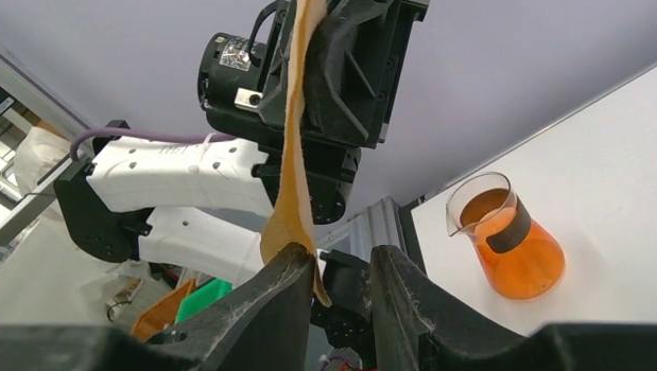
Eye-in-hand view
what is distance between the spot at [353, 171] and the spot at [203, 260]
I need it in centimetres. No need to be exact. ~21 cm
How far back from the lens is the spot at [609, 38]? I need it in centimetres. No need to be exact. Estimated at 64 cm.
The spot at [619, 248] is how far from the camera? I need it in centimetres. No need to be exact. It's roughly 46 cm from the lens.
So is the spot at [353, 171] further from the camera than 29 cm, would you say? Yes.
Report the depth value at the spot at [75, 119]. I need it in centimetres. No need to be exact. Its depth is about 71 cm.
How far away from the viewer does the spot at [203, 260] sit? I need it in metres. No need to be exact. 0.49 m.
